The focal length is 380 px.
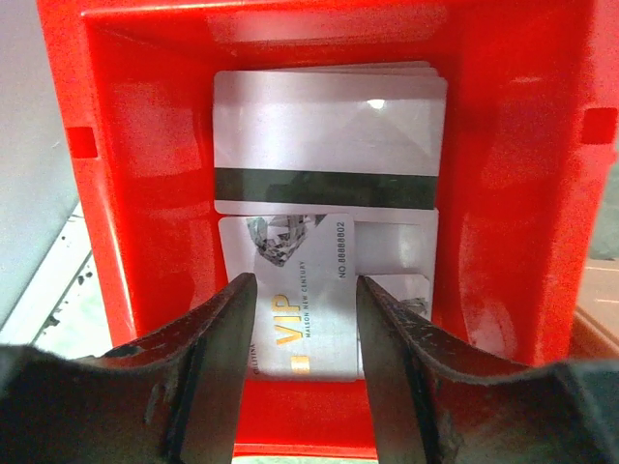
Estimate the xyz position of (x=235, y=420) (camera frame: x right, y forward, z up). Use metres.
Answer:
(-0.022, 0.116, -0.057)

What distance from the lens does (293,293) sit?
0.16m

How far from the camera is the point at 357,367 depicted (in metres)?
0.17

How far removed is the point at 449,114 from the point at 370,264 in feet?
0.21

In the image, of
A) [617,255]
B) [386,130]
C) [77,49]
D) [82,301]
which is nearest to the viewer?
[77,49]

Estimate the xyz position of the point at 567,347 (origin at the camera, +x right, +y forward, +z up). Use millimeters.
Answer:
(74, 107, -32)

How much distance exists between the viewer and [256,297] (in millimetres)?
150

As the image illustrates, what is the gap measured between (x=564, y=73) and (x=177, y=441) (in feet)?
0.38

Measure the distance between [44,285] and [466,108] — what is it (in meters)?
0.24

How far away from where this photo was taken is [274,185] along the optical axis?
14.9cm

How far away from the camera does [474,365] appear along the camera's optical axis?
66mm

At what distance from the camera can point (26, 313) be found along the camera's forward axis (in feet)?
0.75

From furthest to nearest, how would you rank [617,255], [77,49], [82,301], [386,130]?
1. [82,301]
2. [617,255]
3. [386,130]
4. [77,49]

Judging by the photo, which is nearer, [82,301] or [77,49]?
[77,49]

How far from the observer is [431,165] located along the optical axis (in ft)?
0.46

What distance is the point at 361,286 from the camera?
0.463ft

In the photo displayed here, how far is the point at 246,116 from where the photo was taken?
142 millimetres

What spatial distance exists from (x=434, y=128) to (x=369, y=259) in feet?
0.18

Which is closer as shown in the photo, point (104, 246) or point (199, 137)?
point (104, 246)

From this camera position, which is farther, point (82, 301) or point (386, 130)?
point (82, 301)

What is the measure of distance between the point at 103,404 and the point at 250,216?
113mm

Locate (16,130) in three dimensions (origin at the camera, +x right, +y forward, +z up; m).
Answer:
(-0.134, 0.172, 0.048)

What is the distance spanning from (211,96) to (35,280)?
0.17 m
